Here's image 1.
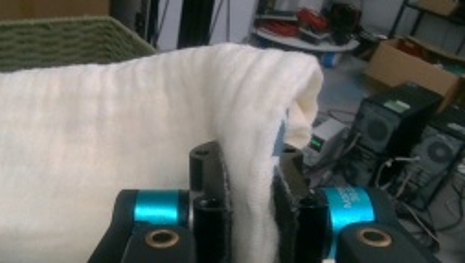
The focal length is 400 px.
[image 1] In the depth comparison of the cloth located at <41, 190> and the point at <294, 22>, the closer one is the cloth located at <41, 190>.
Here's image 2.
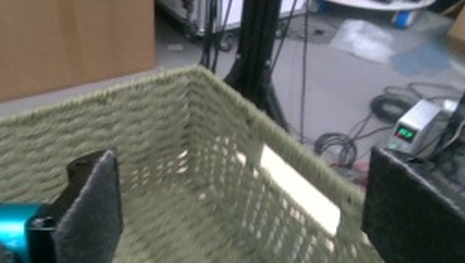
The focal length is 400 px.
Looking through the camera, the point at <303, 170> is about twenty-five centimetres away.
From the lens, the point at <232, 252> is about thirty-two centimetres away.
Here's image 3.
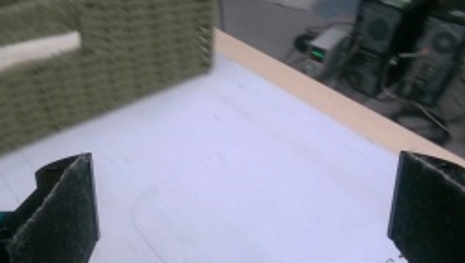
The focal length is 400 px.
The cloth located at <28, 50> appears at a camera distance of thirty-one centimetres.
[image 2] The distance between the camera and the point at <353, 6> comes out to two hundred sixty-four centimetres.
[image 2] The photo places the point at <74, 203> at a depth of eight centimetres.
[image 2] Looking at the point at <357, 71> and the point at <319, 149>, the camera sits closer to the point at <319, 149>.
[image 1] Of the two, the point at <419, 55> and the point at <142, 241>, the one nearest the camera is the point at <142, 241>.
